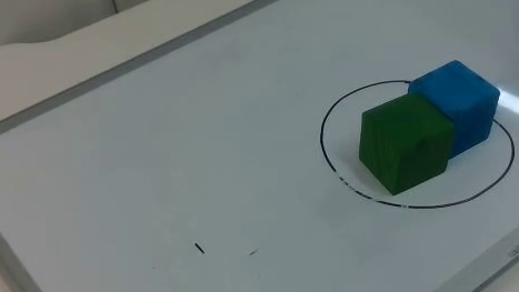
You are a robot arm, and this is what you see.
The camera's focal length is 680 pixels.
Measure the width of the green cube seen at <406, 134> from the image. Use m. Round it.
0.07 meters, roughly.

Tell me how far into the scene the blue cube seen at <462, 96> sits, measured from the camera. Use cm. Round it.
Close to 52 centimeters.

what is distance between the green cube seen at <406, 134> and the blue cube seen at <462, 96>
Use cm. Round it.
Somewhere around 6 centimeters.

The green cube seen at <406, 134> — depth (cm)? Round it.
Roughly 50 centimeters from the viewpoint.

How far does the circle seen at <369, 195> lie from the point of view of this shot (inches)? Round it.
About 21 inches from the camera.

